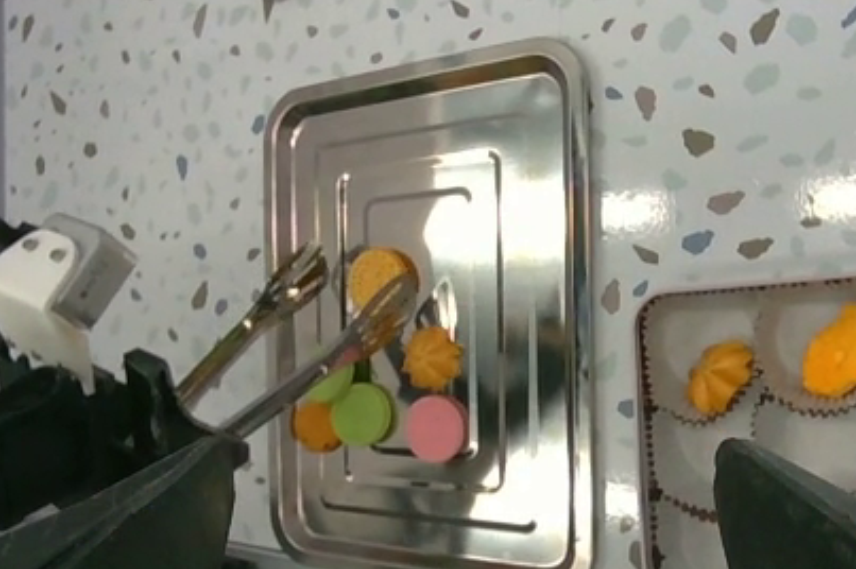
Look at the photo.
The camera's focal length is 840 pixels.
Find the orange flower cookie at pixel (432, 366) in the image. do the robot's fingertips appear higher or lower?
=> lower
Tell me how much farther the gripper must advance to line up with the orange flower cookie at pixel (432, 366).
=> approximately 26.6 cm
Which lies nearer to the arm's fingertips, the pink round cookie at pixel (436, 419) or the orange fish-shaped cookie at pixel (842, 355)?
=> the orange fish-shaped cookie
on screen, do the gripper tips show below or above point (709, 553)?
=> above
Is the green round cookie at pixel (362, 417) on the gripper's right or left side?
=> left
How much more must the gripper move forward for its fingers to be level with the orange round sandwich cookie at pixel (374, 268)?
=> approximately 32.9 cm
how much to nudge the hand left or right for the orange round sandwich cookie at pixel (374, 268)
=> left 7.1 cm
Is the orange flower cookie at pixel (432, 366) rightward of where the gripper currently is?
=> no
